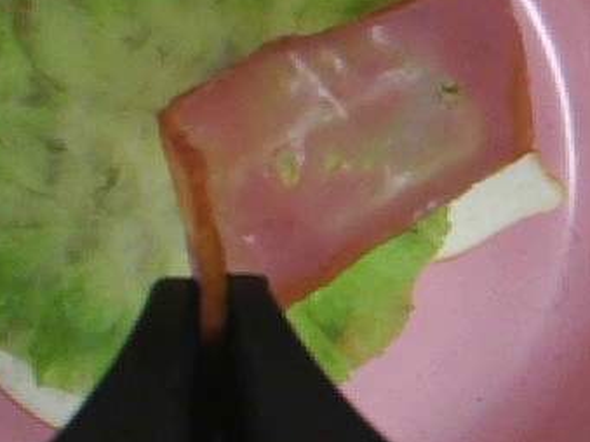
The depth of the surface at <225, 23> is 177 millimetres.
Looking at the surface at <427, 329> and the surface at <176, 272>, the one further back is the surface at <427, 329>.
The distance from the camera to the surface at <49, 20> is 167 millimetres.
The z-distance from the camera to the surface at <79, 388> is 190 millimetres.
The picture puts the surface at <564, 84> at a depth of 220 millimetres.
